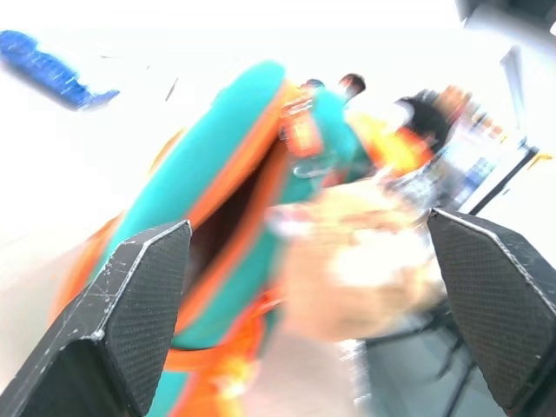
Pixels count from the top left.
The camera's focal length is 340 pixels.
Please report the distance between the lens and the surface at (x=137, y=285). Answer: 6.6cm
Please report the distance between the lens and the surface at (x=162, y=265). Answer: 8.0cm
Please report the distance between the lens and the surface at (x=25, y=35). Answer: 53.7cm
Please report the distance between the lens and the surface at (x=238, y=144). Answer: 16.8cm
Please report the distance between the lens and the surface at (x=156, y=303). Answer: 7.6cm
Please report the distance between the lens and the surface at (x=33, y=71). Answer: 51.2cm
i need the depth for the surface at (x=170, y=283) Answer: 8.7cm
